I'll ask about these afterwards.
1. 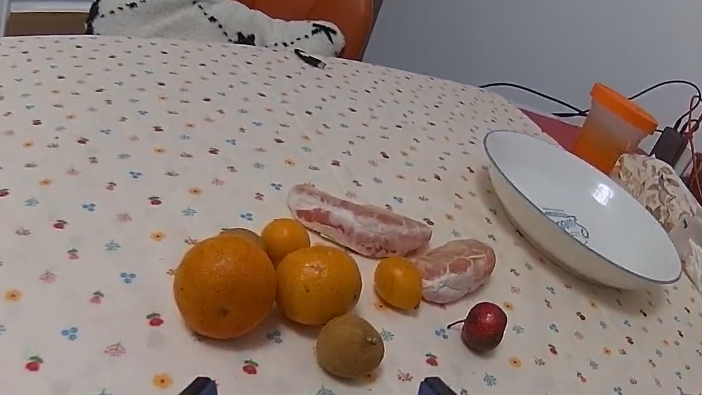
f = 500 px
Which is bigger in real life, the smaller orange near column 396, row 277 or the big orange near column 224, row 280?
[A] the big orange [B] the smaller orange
A

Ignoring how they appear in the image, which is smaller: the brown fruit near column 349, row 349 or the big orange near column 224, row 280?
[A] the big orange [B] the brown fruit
B

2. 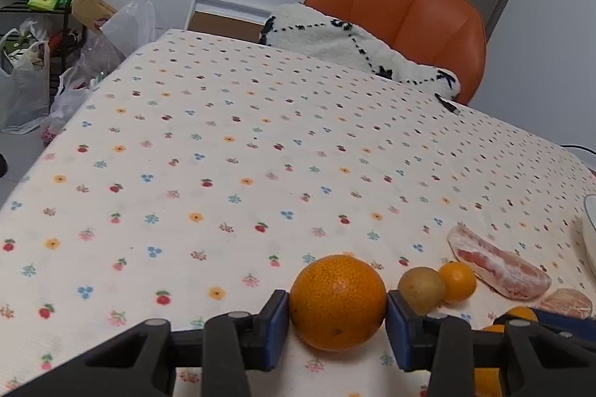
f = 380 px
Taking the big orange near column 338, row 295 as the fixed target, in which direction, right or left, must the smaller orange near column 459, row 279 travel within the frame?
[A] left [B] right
A

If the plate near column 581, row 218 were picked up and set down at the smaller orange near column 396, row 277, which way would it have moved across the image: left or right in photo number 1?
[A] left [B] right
A

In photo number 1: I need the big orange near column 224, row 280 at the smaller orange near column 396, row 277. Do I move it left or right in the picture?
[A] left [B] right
B

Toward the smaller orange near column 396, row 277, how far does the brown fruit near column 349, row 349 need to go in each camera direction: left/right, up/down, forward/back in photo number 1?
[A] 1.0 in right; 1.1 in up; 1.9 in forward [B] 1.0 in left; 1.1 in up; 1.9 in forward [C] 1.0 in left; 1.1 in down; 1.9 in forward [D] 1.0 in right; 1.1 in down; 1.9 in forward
A

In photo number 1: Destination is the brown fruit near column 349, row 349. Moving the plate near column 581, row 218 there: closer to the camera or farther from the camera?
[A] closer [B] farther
A

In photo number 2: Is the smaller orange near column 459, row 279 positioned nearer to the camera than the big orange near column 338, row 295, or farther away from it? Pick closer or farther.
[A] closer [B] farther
B

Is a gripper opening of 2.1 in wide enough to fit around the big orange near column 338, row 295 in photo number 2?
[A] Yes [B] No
A

